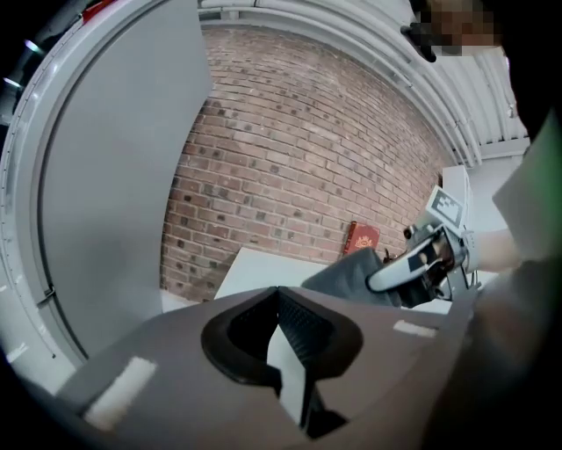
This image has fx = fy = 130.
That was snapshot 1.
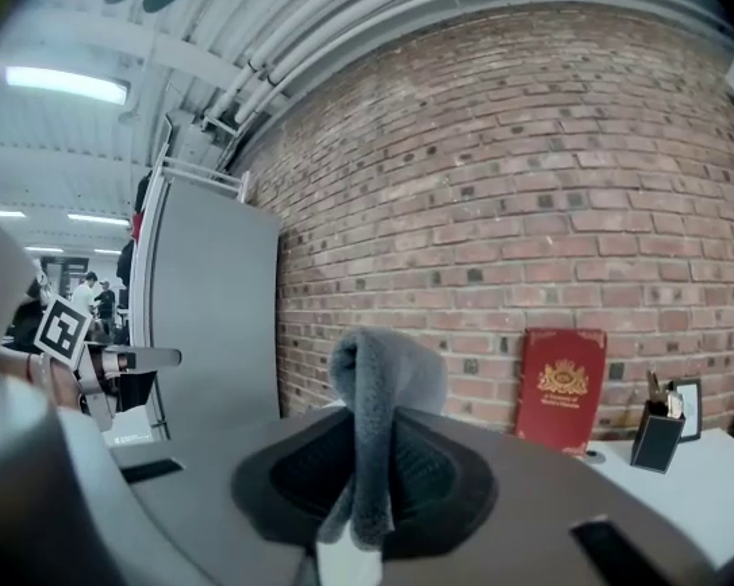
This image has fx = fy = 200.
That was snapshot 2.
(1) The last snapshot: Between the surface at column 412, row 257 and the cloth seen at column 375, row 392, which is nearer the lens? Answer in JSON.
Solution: {"estimate": "cloth seen at column 375, row 392"}
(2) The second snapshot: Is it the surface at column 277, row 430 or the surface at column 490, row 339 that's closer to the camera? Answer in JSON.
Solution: {"estimate": "surface at column 277, row 430"}
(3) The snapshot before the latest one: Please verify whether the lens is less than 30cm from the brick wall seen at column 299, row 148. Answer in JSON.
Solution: {"estimate": false}
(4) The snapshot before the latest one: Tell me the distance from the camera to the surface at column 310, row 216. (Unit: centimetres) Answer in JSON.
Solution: {"estimate_cm": 66.4}
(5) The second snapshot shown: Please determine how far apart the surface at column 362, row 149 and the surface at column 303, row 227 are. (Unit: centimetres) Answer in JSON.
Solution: {"estimate_cm": 43.1}
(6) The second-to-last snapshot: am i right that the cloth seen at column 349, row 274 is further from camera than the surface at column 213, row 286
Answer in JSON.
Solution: {"estimate": false}
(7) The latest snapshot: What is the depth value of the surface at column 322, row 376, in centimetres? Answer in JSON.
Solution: {"estimate_cm": 77.9}
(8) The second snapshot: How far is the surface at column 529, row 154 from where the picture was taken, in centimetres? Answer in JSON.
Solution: {"estimate_cm": 41.0}
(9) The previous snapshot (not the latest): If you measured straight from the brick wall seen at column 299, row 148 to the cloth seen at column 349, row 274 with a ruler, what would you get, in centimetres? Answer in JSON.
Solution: {"estimate_cm": 64.9}
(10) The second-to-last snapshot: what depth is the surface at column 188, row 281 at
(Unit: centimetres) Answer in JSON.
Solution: {"estimate_cm": 59.2}
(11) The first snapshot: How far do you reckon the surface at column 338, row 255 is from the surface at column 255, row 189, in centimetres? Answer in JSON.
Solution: {"estimate_cm": 58.0}
